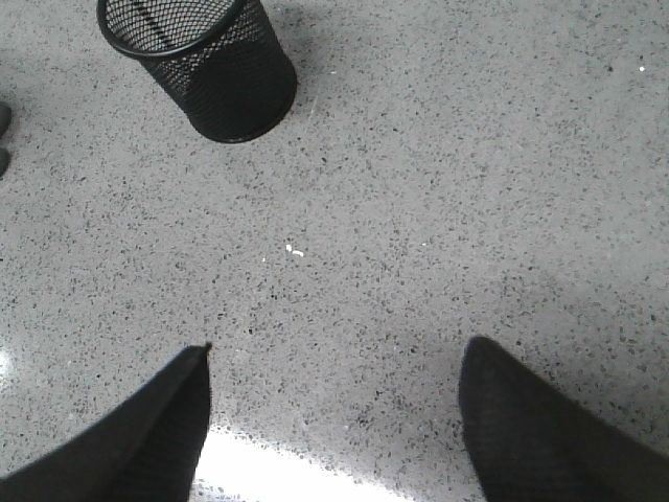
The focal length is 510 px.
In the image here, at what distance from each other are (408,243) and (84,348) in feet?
0.695

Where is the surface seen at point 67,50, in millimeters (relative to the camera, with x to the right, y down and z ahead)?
(-218, -152, 416)

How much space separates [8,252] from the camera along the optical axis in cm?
35.9

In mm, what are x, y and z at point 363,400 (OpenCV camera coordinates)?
(13, 87, 278)

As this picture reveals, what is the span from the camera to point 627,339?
0.261 meters

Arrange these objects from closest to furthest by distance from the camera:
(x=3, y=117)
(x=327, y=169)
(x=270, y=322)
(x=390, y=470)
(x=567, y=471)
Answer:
(x=567, y=471) < (x=390, y=470) < (x=270, y=322) < (x=327, y=169) < (x=3, y=117)

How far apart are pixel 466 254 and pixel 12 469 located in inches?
11.65

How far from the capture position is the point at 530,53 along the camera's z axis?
32.8 cm

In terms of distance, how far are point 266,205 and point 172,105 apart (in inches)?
4.49

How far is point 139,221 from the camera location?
1.136 ft

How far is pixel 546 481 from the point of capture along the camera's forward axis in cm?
7.5

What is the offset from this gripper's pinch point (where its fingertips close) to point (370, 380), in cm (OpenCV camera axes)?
(1.7, 4.5, 16.4)

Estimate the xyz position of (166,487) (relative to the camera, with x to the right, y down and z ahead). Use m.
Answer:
(-0.029, 0.041, 0.086)

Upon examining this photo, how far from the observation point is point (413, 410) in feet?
0.890

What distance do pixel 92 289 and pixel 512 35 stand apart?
319 mm

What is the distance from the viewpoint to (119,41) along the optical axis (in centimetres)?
27.6

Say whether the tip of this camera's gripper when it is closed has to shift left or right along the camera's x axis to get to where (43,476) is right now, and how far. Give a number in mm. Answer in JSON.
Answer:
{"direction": "left", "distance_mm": 39}

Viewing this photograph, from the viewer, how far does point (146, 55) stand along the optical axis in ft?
0.871

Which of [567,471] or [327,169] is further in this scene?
[327,169]

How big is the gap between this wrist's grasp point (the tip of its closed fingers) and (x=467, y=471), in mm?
174

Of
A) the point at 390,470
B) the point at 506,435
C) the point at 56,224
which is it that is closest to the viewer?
the point at 506,435

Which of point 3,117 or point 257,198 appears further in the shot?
point 3,117

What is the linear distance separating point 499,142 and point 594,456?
266mm

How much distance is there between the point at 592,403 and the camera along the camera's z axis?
0.255m

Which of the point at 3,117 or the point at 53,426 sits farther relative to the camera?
the point at 3,117

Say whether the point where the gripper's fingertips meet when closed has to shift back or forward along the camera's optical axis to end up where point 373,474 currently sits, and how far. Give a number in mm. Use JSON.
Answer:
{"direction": "forward", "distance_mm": 148}

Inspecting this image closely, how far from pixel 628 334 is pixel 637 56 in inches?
6.66
